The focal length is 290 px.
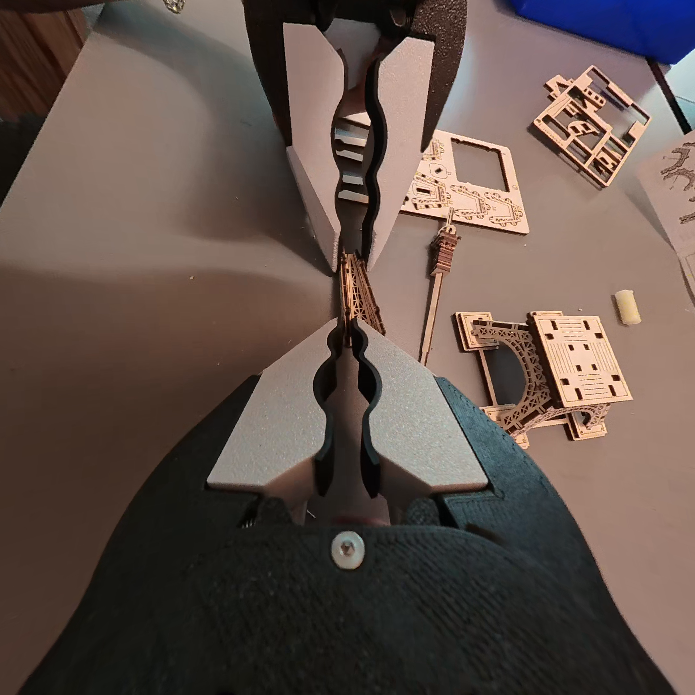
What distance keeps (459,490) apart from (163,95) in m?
0.269

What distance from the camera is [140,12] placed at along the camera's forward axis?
0.672 ft

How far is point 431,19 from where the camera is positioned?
123 mm

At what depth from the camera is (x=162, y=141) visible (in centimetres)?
17.6

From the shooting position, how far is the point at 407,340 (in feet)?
0.563

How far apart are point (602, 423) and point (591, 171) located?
231 millimetres

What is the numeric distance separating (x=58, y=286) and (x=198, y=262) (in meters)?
0.061

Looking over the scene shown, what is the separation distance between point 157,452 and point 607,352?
22.7 cm

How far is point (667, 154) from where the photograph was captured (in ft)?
0.814

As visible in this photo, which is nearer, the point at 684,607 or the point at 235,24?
the point at 684,607

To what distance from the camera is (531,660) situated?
39mm

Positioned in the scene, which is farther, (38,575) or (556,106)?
(556,106)

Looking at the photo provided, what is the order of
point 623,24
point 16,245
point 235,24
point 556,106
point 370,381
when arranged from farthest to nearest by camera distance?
point 623,24
point 556,106
point 235,24
point 16,245
point 370,381

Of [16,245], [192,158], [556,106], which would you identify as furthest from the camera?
[556,106]

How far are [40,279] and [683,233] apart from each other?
0.458 meters

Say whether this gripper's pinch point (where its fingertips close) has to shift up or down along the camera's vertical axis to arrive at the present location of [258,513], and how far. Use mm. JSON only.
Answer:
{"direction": "down", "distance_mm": 47}

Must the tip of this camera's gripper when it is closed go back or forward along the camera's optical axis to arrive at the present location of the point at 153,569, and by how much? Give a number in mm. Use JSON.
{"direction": "back", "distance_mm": 102}

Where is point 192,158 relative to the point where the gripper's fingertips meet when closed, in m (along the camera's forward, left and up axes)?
(0.024, 0.094, 0.100)

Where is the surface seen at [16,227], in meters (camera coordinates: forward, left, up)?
(0.141, 0.160, 0.058)

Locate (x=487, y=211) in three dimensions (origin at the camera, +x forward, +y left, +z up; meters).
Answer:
(0.219, -0.105, 0.102)

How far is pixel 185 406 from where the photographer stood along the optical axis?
0.134 meters

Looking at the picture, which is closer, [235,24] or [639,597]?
[639,597]

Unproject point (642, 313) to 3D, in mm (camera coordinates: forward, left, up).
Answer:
(226, -229, 27)

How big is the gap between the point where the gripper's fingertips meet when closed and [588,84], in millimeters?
398

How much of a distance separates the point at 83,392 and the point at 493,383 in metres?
0.208

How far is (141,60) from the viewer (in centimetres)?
19.2

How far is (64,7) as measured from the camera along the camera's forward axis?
0.617ft
